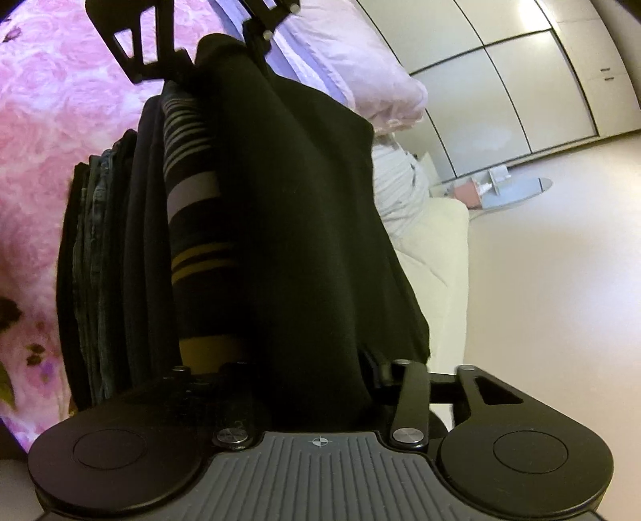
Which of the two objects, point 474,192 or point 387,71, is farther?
point 474,192

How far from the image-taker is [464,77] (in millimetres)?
1430

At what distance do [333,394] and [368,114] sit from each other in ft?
2.517

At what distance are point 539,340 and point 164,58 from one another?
2.753ft

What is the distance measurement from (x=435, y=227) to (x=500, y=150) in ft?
4.288

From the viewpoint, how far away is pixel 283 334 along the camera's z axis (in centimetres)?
9.0

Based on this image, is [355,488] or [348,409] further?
[348,409]

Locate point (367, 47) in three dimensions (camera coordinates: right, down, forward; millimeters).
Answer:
(151, -688, 663)

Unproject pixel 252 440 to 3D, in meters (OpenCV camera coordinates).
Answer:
(-0.014, 0.035, 0.056)

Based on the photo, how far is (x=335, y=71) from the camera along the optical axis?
24.10 inches

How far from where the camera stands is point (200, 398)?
0.073 m

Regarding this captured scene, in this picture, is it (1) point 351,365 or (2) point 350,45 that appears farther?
(2) point 350,45

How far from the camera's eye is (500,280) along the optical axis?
825 mm

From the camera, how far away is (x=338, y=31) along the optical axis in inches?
24.48

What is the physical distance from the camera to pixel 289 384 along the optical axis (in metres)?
0.088

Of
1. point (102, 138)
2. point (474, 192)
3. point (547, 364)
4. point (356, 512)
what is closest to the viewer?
point (356, 512)

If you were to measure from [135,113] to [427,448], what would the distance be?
54.8cm

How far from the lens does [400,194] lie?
834 millimetres

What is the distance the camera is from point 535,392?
467 millimetres

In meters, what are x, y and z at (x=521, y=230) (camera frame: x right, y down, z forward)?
(0.841, -0.201, 0.981)

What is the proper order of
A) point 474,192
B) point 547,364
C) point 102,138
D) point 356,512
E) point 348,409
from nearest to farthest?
point 356,512 → point 348,409 → point 102,138 → point 547,364 → point 474,192

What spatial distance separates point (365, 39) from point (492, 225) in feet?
3.062

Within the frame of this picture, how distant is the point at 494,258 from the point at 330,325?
3.515 feet
